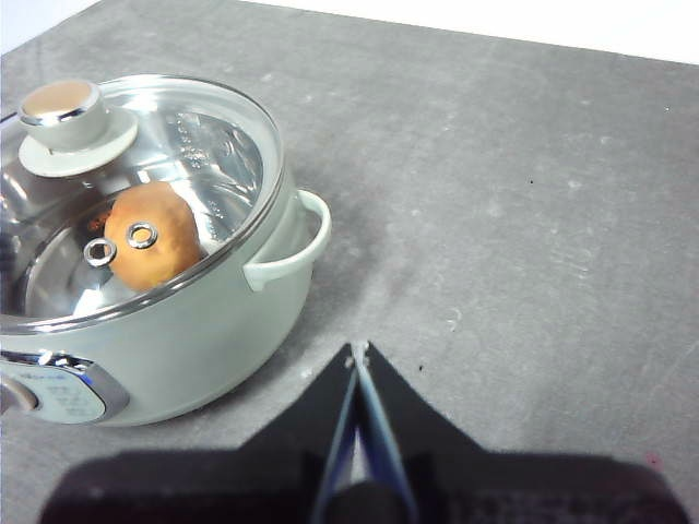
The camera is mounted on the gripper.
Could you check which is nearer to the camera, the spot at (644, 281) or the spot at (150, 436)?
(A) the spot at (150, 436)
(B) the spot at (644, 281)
A
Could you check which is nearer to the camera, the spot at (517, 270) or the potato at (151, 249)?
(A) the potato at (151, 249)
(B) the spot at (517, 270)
A
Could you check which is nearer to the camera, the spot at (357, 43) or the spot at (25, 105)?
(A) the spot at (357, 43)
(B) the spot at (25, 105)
B
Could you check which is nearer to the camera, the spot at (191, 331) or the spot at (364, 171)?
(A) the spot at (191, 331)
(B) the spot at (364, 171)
A
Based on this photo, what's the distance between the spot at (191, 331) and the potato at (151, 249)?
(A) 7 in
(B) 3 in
B
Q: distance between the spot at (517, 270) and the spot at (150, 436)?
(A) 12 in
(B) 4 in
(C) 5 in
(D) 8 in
A
